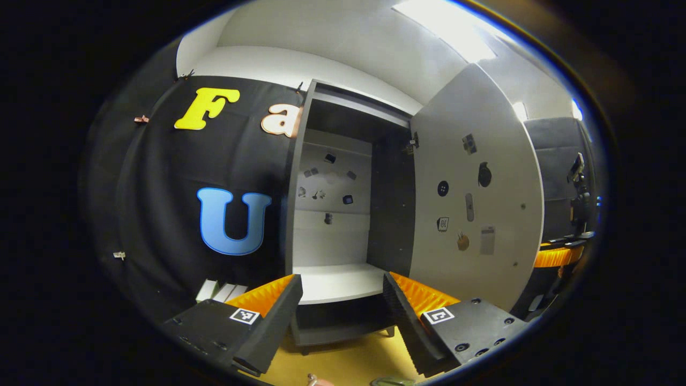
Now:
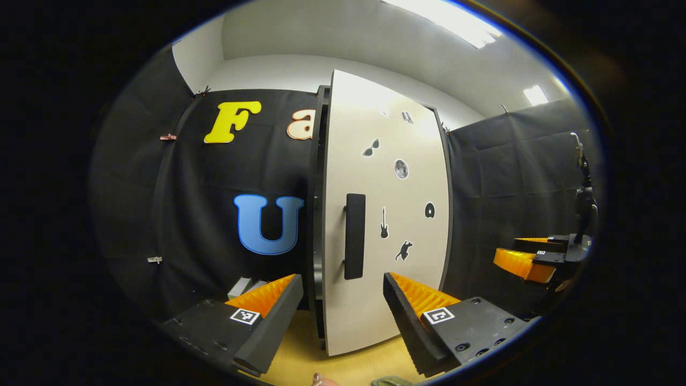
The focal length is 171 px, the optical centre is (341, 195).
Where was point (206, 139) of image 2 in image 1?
[176, 124]
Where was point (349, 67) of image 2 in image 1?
[332, 67]
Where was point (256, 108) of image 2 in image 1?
[234, 96]
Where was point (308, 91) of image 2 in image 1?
[289, 86]
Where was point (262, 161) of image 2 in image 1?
[232, 153]
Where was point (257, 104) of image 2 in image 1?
[236, 93]
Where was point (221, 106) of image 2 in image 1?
[199, 91]
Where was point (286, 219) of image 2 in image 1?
[253, 217]
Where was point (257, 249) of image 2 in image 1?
[220, 248]
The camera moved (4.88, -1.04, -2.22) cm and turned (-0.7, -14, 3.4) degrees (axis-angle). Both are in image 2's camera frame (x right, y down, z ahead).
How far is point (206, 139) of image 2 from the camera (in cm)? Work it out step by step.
Same point in image 1: (176, 124)
Lens distortion: too large to triangulate
Estimated depth ≈ 63.0 cm
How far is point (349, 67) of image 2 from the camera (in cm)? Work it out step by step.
Same point in image 1: (332, 67)
Lens distortion: too large to triangulate
Estimated depth ≈ 100.4 cm
